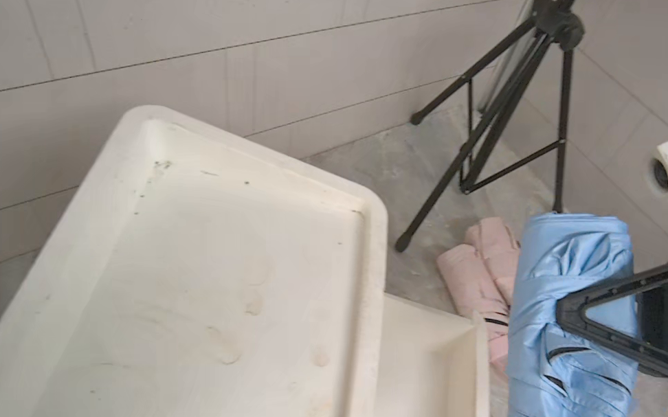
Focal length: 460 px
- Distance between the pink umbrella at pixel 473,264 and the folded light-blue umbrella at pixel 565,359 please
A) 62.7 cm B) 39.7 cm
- B
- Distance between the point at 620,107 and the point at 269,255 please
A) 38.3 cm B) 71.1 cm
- B
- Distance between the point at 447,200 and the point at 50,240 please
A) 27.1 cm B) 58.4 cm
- B
